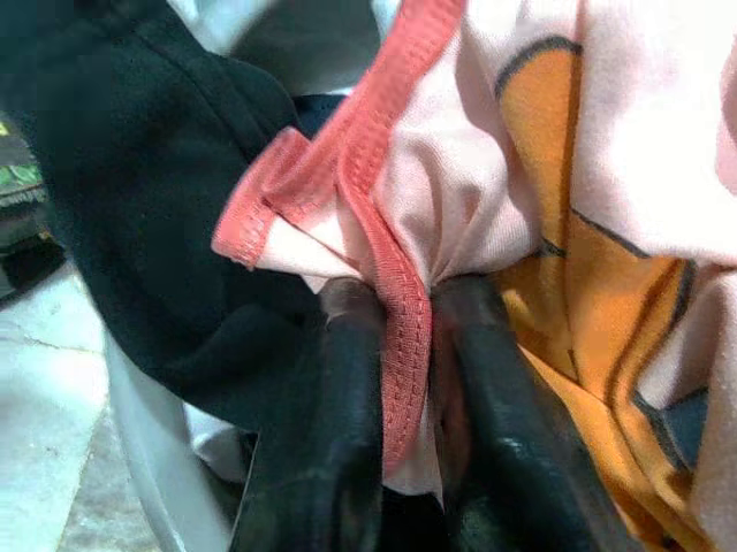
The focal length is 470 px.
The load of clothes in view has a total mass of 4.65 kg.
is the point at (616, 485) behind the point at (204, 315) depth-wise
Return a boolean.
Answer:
False
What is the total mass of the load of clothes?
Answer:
The load of clothes has a total mass of 4.65 kg.
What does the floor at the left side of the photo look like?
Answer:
It is a pale, light grey floor with thin lines running across it.
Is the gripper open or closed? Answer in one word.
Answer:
Closed
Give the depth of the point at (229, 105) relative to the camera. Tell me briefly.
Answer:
Looks like 116 millimeters.
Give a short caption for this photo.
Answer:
Gripper pinching a pale pink garment
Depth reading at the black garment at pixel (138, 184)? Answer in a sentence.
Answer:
The black garment at pixel (138, 184) sits about 114 millimeters away.
